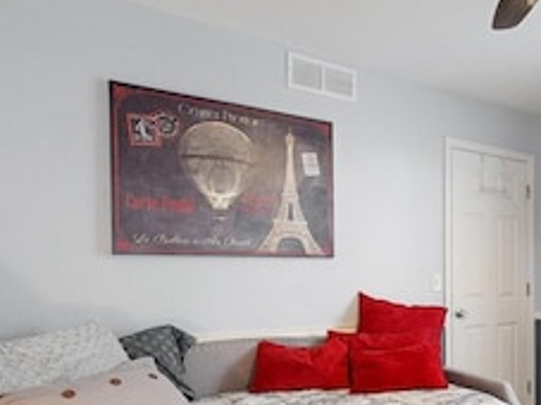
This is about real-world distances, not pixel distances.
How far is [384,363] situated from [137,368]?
108 centimetres

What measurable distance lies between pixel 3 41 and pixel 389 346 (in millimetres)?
2151

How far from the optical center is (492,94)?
3557mm

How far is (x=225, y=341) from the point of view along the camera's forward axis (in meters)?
2.91

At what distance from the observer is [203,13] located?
301 centimetres

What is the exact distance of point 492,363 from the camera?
11.3ft

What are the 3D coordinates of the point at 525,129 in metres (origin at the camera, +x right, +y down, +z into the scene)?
(1.97, -0.60, 3.78)

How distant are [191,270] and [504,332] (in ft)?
7.24

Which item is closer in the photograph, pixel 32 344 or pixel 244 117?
pixel 32 344

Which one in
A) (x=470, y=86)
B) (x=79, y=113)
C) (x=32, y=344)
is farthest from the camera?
(x=470, y=86)

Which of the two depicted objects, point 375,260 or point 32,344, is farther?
point 375,260

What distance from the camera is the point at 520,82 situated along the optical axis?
3288 mm

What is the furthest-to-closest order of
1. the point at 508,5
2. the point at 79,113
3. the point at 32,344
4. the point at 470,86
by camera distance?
the point at 470,86, the point at 79,113, the point at 32,344, the point at 508,5

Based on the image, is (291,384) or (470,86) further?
(470,86)

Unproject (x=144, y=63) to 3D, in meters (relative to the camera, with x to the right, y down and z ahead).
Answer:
(-0.51, -0.64, 3.01)

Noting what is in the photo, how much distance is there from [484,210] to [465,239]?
0.28 m

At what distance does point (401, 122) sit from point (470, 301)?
1.32m

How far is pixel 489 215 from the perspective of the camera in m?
3.58

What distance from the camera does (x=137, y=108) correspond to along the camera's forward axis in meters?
2.94

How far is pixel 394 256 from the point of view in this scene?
3.32 m

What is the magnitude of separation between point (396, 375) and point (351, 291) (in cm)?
79

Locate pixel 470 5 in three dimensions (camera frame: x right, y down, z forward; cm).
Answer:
(97, -95, 248)

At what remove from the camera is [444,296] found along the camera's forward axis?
3372mm
